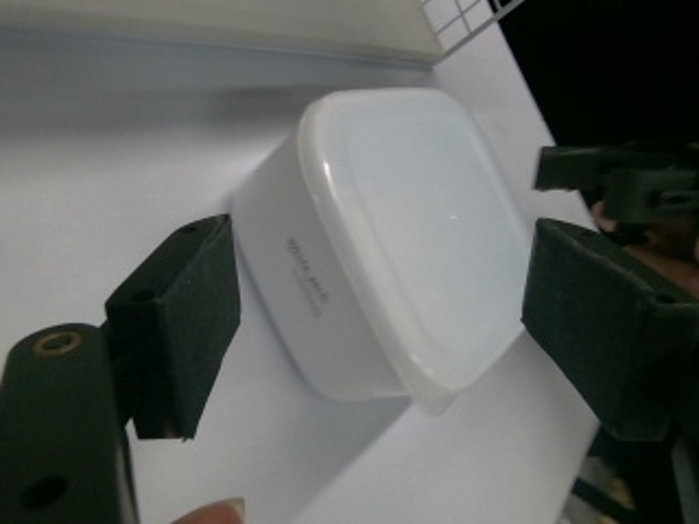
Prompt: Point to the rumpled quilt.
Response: Not in this picture

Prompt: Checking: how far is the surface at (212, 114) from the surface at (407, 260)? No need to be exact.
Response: 11 centimetres

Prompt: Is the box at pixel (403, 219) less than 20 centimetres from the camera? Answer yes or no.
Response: Yes

